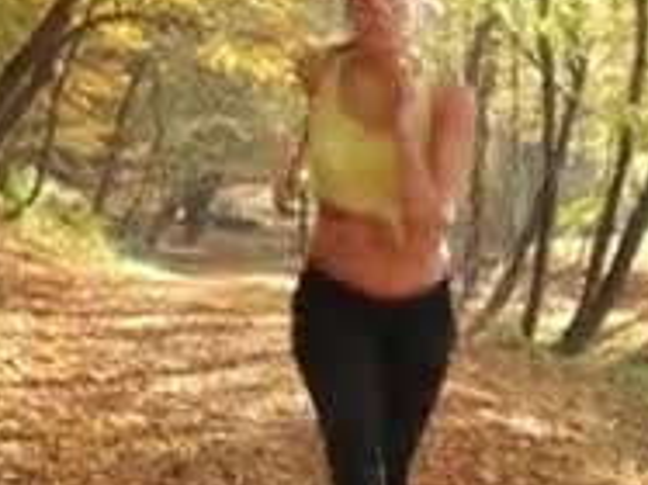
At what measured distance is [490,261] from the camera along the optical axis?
40856mm

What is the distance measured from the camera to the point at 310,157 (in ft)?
15.5

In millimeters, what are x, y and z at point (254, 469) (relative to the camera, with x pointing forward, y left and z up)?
(8272, 315, -1033)

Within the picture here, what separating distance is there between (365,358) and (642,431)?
793cm

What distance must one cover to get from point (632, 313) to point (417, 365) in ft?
84.7

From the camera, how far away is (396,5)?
4632mm

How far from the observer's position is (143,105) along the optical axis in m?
38.3

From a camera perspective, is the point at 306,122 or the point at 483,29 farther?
the point at 483,29

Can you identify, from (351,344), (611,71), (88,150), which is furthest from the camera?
(88,150)

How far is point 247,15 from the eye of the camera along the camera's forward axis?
76.1 feet

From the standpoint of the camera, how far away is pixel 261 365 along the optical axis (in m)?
11.7

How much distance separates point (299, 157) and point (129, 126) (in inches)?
1313

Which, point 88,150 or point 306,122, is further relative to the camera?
point 88,150

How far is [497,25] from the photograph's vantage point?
2153cm

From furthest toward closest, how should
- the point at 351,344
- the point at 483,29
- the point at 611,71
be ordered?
the point at 611,71
the point at 483,29
the point at 351,344

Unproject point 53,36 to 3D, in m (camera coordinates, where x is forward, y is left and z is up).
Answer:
(19.16, 2.86, 2.18)

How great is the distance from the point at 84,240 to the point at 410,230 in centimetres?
1975

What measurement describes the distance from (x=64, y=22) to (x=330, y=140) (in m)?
14.5

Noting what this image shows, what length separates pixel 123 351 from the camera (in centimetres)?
1155

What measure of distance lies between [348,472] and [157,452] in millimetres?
3864

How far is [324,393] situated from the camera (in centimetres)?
458

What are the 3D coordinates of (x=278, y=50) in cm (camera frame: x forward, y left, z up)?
(2130, 53, 227)
